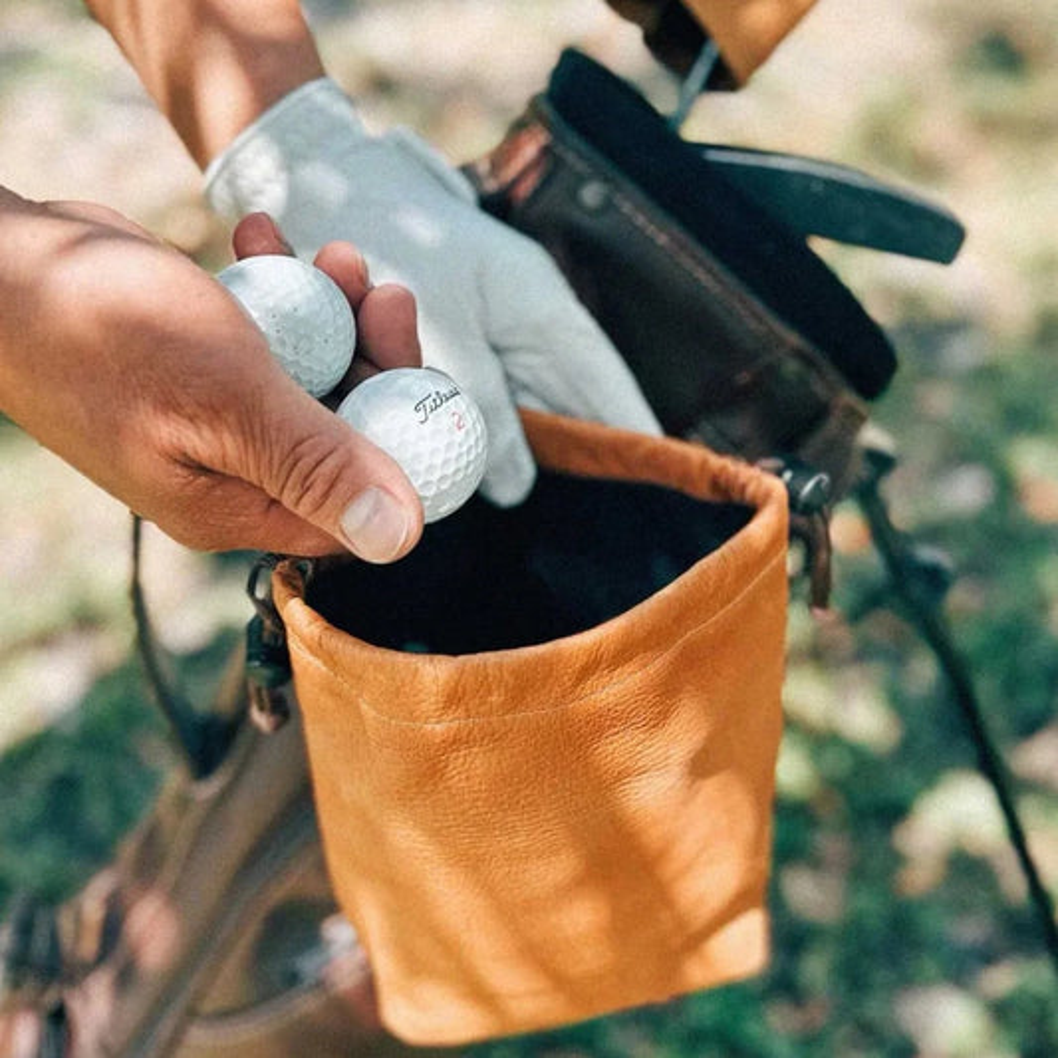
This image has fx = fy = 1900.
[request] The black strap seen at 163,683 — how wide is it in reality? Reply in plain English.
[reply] The estimated width of the black strap seen at 163,683 is 9 millimetres.
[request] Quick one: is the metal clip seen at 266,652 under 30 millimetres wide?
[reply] Yep
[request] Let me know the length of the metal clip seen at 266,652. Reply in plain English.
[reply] The true length of the metal clip seen at 266,652, not its pixel size, is 54 millimetres.
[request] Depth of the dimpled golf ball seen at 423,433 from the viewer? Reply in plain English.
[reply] From the lens, the dimpled golf ball seen at 423,433 is about 523 millimetres away.
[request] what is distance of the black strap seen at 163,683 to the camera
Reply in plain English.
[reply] The image puts the black strap seen at 163,683 at a depth of 682 millimetres.
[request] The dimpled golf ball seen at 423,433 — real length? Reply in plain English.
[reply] The longest side of the dimpled golf ball seen at 423,433 is approximately 42 millimetres.
